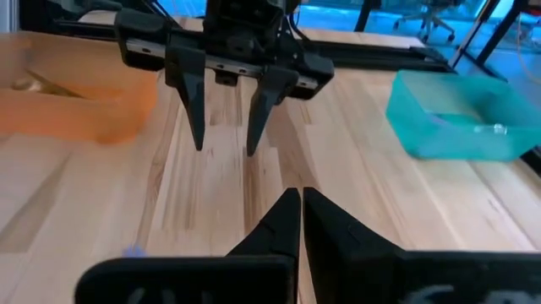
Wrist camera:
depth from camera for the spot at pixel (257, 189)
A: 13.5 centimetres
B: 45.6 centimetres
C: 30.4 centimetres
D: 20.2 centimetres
C

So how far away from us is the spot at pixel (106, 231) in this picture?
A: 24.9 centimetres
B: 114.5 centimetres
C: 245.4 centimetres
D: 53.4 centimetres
A

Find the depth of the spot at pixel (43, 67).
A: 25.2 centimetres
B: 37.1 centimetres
B

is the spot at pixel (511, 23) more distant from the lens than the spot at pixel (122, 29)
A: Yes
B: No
A

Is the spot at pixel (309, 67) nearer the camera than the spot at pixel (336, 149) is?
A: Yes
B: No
A

